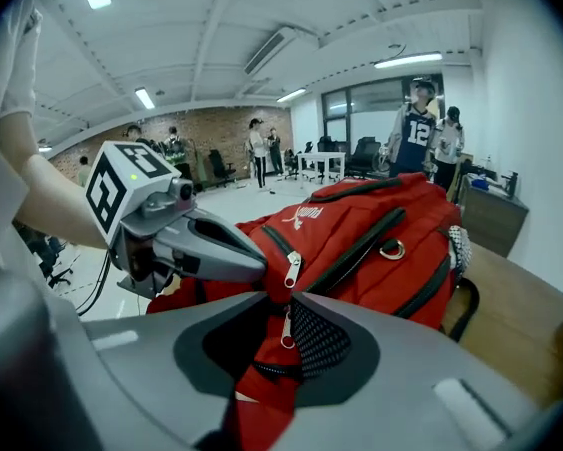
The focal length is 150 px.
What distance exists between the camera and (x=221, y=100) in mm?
3536

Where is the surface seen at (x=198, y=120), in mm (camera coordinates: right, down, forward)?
(-2428, -3072, 3536)

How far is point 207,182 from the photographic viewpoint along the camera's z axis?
13.475 feet

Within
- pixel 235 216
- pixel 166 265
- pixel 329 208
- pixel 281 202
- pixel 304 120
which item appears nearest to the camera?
pixel 166 265

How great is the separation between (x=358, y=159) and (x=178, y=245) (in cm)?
376.0

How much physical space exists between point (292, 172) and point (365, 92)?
9.738 feet

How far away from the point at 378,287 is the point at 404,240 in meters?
0.070

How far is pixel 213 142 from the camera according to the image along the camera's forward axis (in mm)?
3957

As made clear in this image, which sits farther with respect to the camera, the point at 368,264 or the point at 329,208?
the point at 329,208

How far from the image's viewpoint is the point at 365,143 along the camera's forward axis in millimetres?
2933

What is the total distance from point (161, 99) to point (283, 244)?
5.108 metres

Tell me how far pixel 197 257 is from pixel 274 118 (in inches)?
226.32

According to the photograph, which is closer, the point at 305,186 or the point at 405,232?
the point at 405,232

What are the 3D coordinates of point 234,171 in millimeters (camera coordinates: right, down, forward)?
(-1461, -1680, 4421)

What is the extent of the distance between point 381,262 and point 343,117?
487.0 cm

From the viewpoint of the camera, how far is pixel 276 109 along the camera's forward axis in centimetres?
442.9

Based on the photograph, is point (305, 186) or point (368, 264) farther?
point (305, 186)

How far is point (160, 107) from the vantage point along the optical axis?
2870mm

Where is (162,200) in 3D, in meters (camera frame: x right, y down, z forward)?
(-0.109, -0.022, 0.116)

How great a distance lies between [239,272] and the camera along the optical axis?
132mm

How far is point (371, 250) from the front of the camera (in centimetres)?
15.8

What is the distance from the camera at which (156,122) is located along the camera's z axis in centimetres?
299.8

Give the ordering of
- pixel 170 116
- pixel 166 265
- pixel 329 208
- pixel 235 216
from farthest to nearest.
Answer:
pixel 170 116, pixel 235 216, pixel 329 208, pixel 166 265
